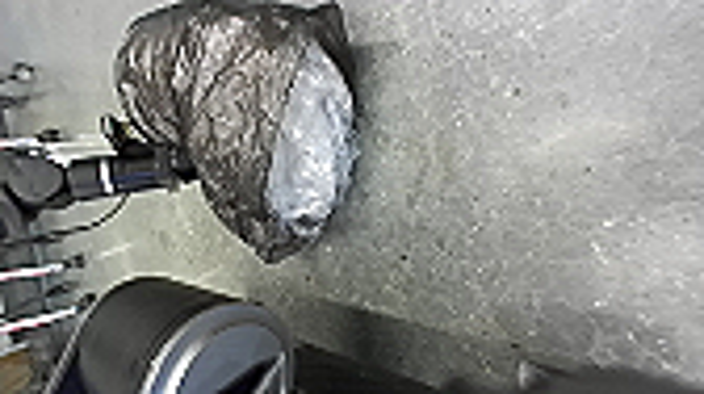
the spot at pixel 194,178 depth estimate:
22 in
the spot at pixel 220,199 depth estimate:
18 in
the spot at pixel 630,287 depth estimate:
13 in
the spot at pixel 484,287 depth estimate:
16 in
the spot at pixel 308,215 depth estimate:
18 in
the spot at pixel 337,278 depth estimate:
22 in
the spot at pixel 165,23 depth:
17 in
